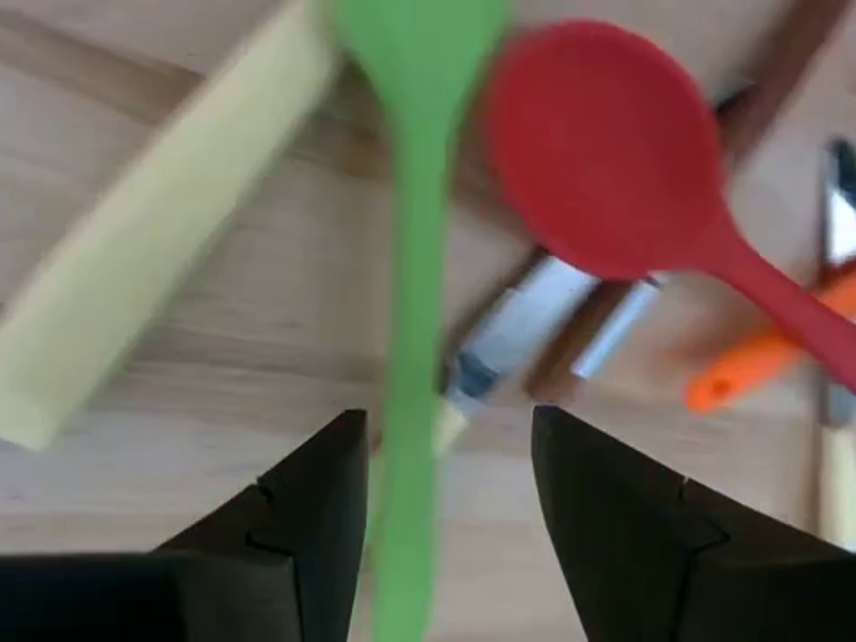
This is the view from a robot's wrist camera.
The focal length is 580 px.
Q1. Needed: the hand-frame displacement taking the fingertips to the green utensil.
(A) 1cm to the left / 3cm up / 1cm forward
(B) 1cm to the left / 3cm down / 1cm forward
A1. A

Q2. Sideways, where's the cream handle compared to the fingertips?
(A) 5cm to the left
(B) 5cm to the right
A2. A

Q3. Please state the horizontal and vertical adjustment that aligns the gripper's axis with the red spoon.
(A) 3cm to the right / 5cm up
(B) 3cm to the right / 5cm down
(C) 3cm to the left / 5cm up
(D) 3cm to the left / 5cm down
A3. A

